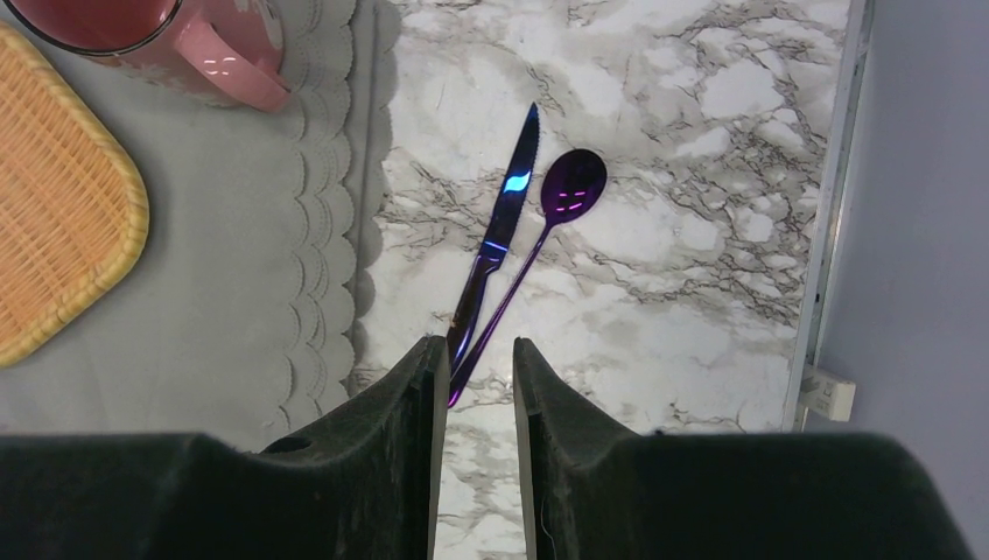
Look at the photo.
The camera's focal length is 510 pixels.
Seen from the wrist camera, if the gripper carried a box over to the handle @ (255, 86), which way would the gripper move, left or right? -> left
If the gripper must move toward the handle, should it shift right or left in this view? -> left
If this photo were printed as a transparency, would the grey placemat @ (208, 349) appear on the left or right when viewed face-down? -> right
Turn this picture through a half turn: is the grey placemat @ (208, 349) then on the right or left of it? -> right
